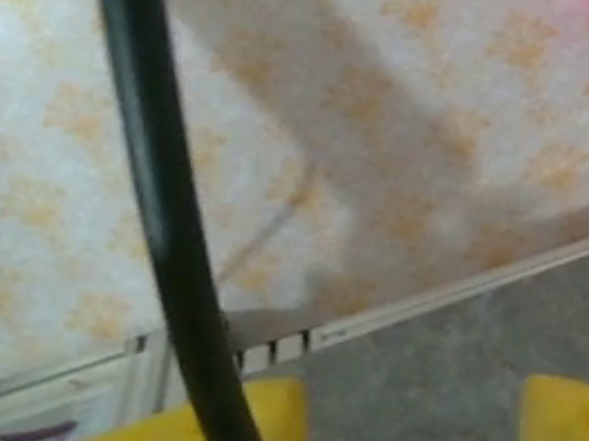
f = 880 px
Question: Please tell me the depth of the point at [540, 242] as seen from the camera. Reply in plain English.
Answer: The range from the camera to the point at [540, 242] is 78.7 cm.

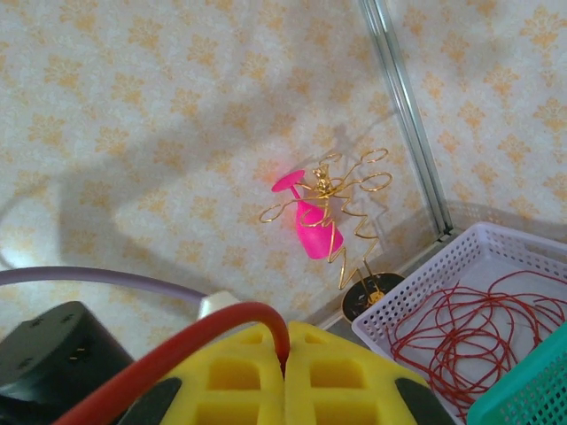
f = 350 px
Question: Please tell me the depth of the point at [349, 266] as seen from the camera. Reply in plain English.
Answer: The range from the camera to the point at [349, 266] is 82.3 cm.

